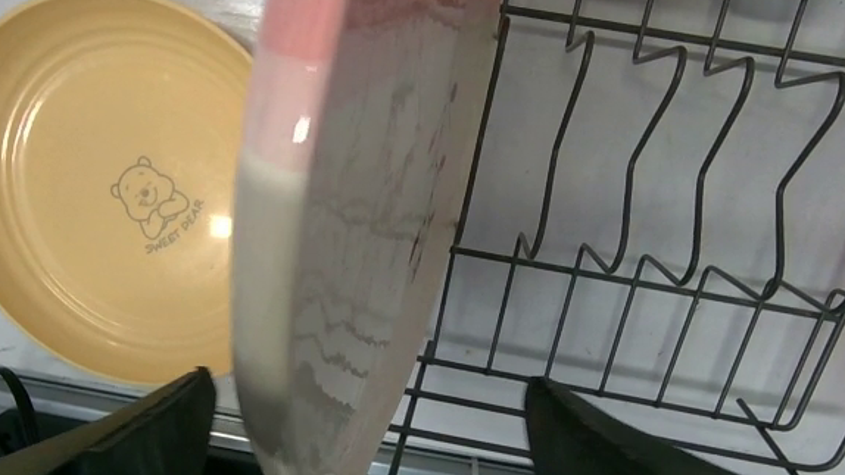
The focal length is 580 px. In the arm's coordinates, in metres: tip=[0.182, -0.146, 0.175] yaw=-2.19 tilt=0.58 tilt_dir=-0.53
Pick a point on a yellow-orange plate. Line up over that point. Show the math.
Yellow-orange plate: at (86, 241)
Going straight down, the gripper lands at: (400, 256)
Offset right in the picture ≈ -0.176 m
Offset up in the picture ≈ 0.004 m
Picture right, in the arm's axes = (cos(yaw), sin(yaw)) = (cos(-2.19), sin(-2.19)) = (-0.580, -0.814)
Picture up, in the arm's axes = (-sin(yaw), cos(yaw)) = (0.814, -0.580)
Move = offset right * picture right + offset up * picture up = -0.176 * (-0.580, -0.814) + 0.004 * (0.814, -0.580) = (0.105, 0.141) m
New position = tip + move = (0.182, -0.146) + (0.105, 0.141) = (0.287, -0.005) m
Distance to move = sqrt(0.105^2 + 0.141^2) = 0.176 m
Lined up already (within 0.02 m)? 0.176 >= 0.02, so no
